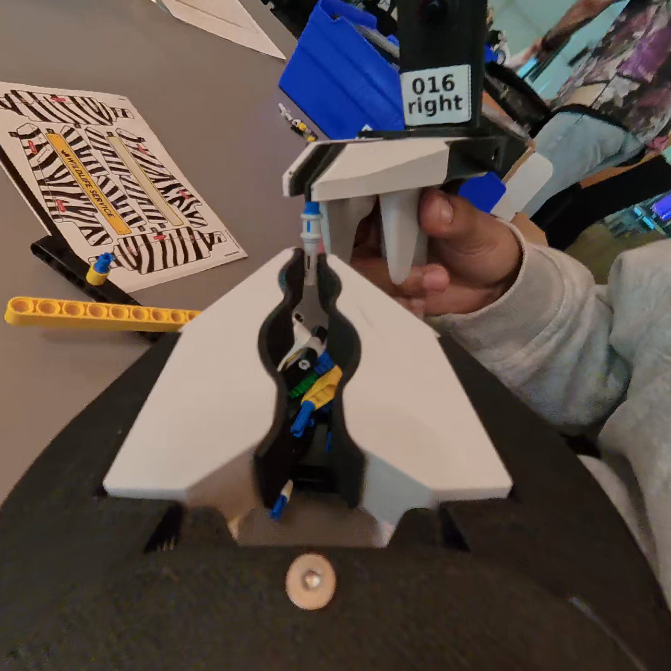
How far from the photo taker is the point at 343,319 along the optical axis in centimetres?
10.2

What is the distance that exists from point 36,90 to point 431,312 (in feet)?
0.90

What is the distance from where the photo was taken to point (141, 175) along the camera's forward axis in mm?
246

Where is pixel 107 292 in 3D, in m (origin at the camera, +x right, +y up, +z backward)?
(-0.098, 0.020, -0.174)

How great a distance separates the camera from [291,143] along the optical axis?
15.87 inches

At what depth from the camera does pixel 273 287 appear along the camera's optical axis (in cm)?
11.1

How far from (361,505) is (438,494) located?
1.7 cm

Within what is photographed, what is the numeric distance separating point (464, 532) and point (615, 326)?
0.33 meters

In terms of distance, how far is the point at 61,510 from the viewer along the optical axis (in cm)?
6.2

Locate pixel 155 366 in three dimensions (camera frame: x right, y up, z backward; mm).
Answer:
(-37, -5, -86)

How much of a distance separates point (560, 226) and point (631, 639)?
229.5 cm

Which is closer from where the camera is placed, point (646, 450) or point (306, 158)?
point (306, 158)

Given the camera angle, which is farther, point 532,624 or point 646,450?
point 646,450

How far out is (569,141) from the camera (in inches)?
49.18

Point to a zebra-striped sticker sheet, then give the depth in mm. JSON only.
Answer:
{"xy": [99, 174], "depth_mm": 225}

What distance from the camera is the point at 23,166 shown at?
0.20 metres

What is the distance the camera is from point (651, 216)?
4841mm

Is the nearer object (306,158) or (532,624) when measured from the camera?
(532,624)
